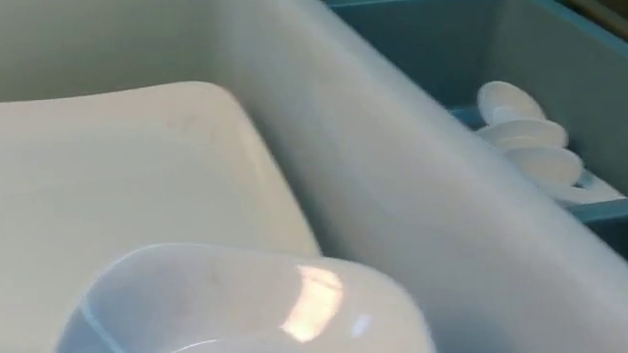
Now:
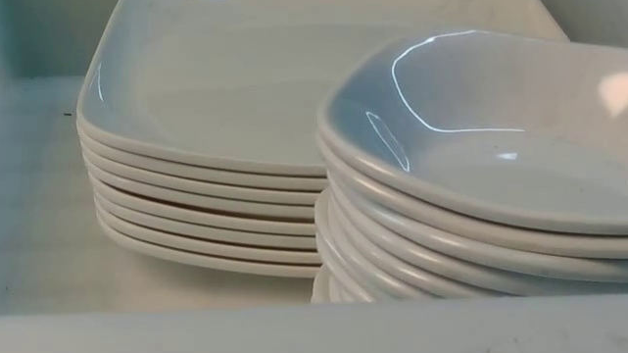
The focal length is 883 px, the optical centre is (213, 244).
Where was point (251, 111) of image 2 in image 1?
out of view
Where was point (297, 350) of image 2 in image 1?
out of view
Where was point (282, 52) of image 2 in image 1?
[21, 195]
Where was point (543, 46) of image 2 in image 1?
[243, 255]
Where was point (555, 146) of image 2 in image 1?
[261, 351]
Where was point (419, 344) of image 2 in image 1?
out of view
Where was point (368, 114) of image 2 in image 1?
[96, 346]
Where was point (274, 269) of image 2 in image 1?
out of view
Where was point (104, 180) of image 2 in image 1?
out of view
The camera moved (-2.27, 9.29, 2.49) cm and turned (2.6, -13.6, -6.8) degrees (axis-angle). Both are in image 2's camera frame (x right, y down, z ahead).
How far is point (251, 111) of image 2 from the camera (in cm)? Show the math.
Match in image 1: out of view, so can't triangulate
Depth by eye ≈ 41.7 cm
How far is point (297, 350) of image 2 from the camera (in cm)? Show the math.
Match in image 1: out of view, so can't triangulate
Depth by eye ≈ 13.8 cm
